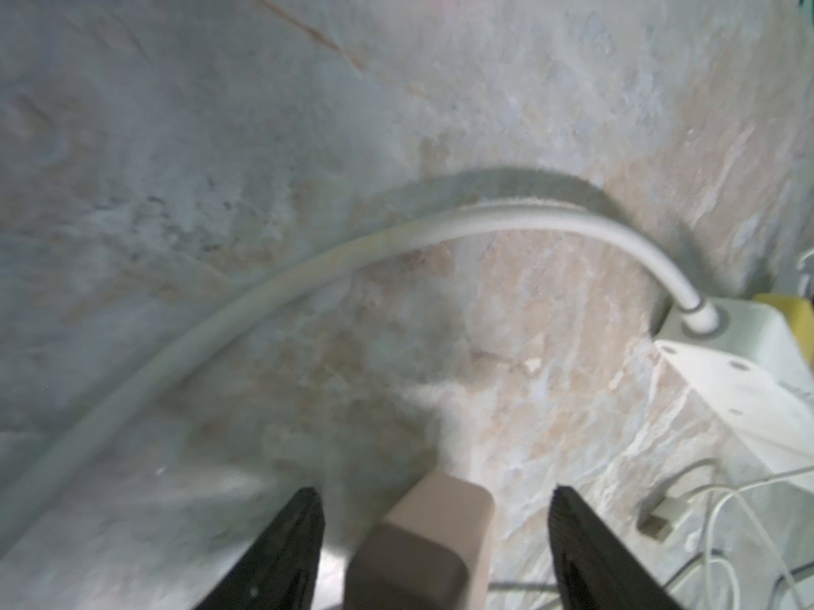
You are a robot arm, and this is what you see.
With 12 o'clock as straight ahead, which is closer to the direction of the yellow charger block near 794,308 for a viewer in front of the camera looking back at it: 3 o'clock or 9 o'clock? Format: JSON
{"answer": "9 o'clock"}

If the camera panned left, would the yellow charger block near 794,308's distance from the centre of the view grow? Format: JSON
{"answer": "yes"}

